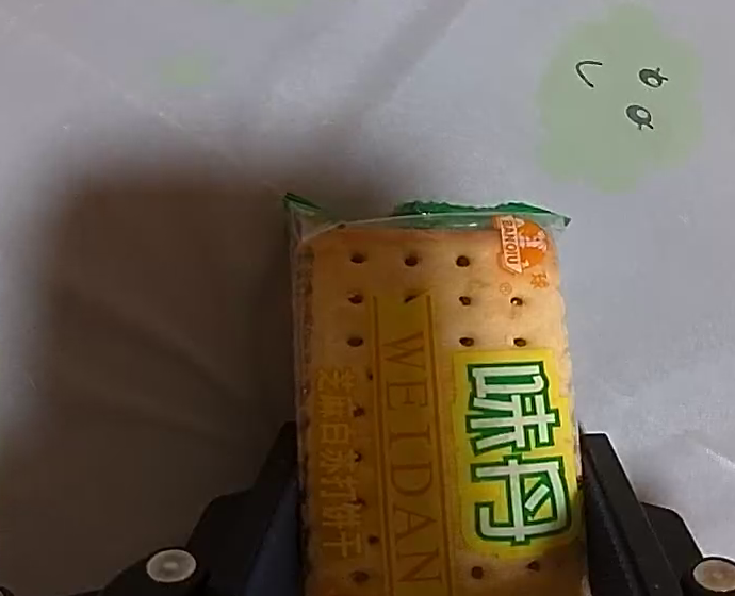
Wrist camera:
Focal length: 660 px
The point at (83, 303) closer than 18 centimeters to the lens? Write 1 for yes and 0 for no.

1

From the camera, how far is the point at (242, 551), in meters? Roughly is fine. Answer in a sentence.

From the viewpoint of this photo, the point at (242, 551) is 0.08 meters away.

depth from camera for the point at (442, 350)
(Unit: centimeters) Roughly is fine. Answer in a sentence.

The camera sees the point at (442, 350) at a depth of 11 centimeters.

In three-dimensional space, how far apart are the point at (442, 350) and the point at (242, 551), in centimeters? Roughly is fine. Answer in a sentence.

The direct distance between the point at (442, 350) and the point at (242, 551) works out to 5 centimeters.

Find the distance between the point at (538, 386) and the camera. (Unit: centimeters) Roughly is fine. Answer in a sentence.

The point at (538, 386) has a depth from the camera of 11 centimeters.

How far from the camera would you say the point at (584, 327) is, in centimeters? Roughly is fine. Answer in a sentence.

In camera coordinates, the point at (584, 327) has a depth of 13 centimeters.

